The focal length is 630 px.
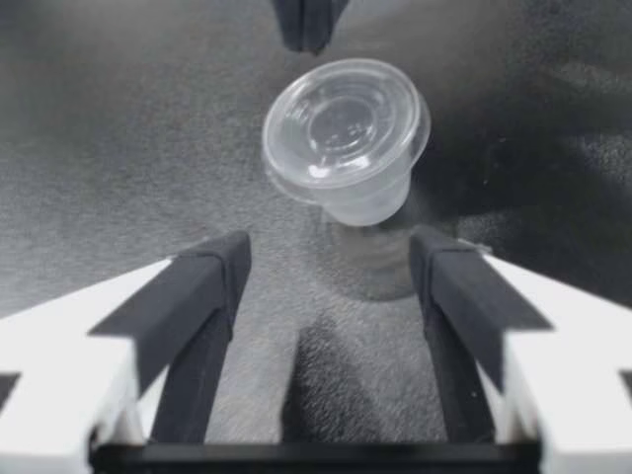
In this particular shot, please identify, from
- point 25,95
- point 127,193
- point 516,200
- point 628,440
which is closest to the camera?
point 628,440

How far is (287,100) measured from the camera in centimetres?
16.6

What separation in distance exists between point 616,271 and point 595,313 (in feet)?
0.311

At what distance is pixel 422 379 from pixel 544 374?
0.099m

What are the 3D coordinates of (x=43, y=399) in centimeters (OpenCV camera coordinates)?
(-2.6, 1.5, 6.0)

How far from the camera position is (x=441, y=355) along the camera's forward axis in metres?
0.105

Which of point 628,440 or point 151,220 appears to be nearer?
point 628,440

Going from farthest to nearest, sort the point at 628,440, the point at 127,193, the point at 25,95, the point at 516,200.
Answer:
the point at 25,95, the point at 127,193, the point at 516,200, the point at 628,440

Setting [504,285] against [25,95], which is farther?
[25,95]

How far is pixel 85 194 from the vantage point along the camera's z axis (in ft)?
0.759

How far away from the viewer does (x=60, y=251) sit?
219 millimetres

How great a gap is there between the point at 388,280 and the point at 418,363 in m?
0.026

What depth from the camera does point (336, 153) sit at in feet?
0.515

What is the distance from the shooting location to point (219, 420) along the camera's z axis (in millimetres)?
169

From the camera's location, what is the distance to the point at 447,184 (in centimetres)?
18.9

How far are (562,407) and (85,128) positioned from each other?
23.4 cm

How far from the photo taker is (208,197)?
21.4 cm

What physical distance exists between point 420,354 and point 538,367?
101 mm

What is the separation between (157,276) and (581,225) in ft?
0.400

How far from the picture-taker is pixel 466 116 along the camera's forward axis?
0.658 ft

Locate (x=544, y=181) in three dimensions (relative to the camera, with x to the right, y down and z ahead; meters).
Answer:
(0.066, -0.019, 0.180)

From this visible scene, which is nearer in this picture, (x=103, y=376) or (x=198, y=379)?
(x=103, y=376)

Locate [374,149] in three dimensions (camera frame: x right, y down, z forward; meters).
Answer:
(0.015, -0.023, 0.153)
